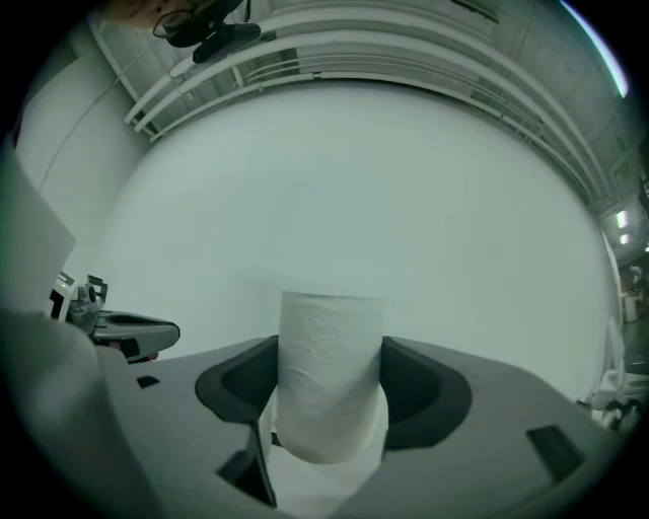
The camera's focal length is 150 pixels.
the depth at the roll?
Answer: 79 mm
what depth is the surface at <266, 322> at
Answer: 256 mm
